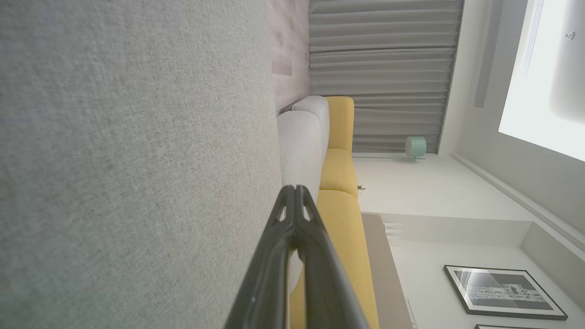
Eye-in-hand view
- Between the spot at pixel (422, 100) and the spot at pixel (417, 187), which is at greater depth?
- The spot at pixel (422, 100) is the more distant one.
- Camera-to-spot at pixel (391, 61) range?
- Approximately 10.4 feet.
- Which object lies further away from the lens, the spot at pixel (151, 72) or the spot at pixel (65, 98)?
- The spot at pixel (151, 72) is further.
- Estimate the distance that separates the spot at pixel (151, 72) and the spot at pixel (391, 61).
- Close to 12.2 feet.
- Give me the range from the camera to the spot at pixel (505, 299).
- That's 4.6 feet.
- The spot at pixel (150, 143) — depth?
- Roughly 0.4 feet from the viewpoint.
- Distance of the spot at pixel (505, 299) relative to the spot at pixel (150, 143)?
- Estimated: 6.9 feet.
